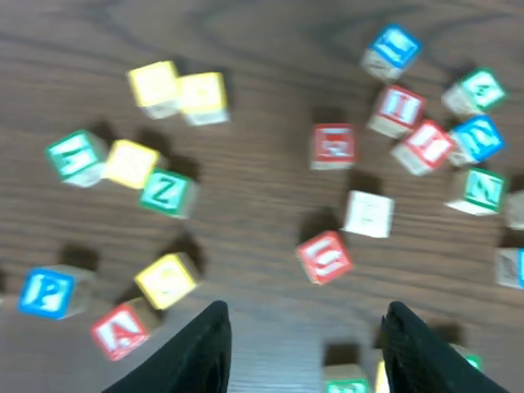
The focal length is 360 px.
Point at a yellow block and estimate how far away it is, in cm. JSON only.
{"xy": [132, 159], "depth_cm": 26.0}
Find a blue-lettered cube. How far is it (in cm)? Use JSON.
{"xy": [55, 298], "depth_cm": 24.3}
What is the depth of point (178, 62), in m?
0.303
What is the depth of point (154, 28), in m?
0.305
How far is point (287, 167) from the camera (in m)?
0.298
